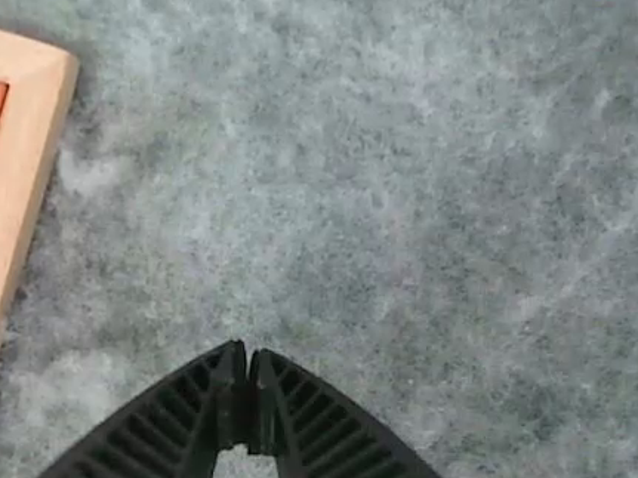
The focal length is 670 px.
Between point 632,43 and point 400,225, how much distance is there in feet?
0.222

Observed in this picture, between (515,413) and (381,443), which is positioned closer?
(381,443)

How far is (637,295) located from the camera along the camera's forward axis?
0.512ft

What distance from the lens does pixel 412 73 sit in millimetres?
151

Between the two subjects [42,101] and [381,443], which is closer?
[381,443]

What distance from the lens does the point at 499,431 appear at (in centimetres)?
15.3

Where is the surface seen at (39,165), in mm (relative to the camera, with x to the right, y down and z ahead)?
(-56, -15, 134)

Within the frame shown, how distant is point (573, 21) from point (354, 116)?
55 millimetres

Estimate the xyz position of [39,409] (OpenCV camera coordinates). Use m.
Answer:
(-0.060, 0.037, 0.141)

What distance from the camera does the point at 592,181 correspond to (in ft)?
0.510

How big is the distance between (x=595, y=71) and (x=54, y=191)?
0.123m

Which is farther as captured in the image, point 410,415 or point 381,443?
point 410,415

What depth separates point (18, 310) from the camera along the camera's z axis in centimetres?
14.1

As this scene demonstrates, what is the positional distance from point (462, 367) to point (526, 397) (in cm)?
1.6

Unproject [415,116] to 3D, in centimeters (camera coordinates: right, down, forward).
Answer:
(2.1, -2.7, 15.1)

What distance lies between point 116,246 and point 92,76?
3.6 cm

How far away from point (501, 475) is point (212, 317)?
0.075 meters

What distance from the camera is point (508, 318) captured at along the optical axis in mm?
153

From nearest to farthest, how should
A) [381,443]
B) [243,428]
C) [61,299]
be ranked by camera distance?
1. [381,443]
2. [243,428]
3. [61,299]

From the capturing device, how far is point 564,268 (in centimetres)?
15.5

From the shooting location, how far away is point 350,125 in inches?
5.87

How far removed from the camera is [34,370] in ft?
0.462

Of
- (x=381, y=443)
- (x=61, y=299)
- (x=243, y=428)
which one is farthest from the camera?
(x=61, y=299)
